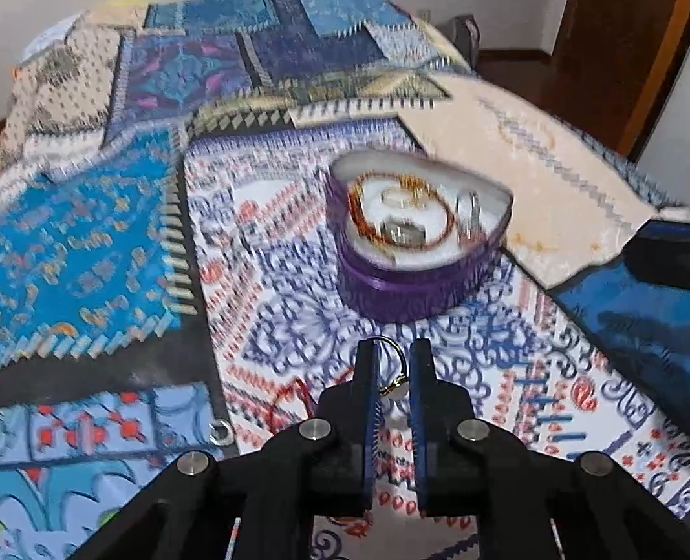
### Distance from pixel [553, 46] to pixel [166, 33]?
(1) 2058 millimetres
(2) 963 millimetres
(1) 2058 millimetres

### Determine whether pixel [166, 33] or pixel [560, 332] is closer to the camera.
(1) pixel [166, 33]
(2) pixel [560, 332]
(2) pixel [560, 332]

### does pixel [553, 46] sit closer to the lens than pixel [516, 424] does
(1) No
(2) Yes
(1) No

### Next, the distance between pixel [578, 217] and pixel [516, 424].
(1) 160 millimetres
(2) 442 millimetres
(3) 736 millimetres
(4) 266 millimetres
(1) 160 millimetres

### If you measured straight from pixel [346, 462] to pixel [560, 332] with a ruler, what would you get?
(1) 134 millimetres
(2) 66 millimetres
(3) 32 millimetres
(1) 134 millimetres

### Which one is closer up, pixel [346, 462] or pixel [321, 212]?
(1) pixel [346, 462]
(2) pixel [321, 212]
(1) pixel [346, 462]

